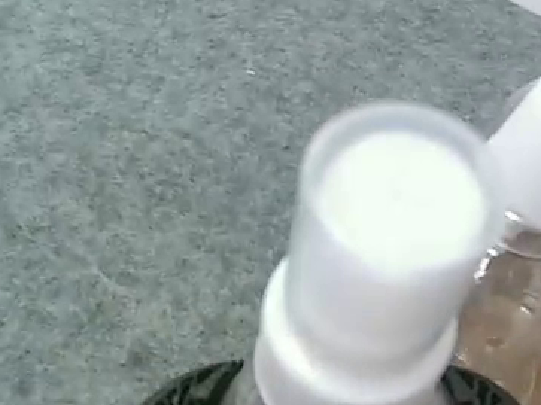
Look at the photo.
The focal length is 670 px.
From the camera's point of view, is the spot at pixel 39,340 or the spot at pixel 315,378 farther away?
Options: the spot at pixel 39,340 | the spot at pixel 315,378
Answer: the spot at pixel 39,340
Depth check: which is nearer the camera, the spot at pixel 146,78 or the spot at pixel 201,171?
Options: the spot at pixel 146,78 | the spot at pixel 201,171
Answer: the spot at pixel 201,171
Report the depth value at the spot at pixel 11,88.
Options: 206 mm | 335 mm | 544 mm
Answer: 335 mm
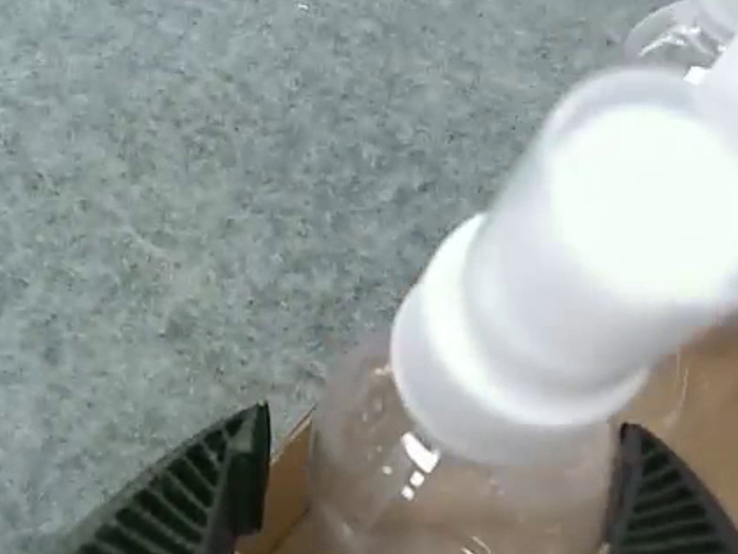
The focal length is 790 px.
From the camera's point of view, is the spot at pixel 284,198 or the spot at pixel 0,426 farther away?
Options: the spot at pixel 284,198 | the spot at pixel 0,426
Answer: the spot at pixel 284,198
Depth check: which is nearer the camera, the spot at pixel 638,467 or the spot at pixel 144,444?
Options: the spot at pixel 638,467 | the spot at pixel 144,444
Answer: the spot at pixel 638,467
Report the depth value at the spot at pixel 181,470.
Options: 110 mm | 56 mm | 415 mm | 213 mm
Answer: 110 mm
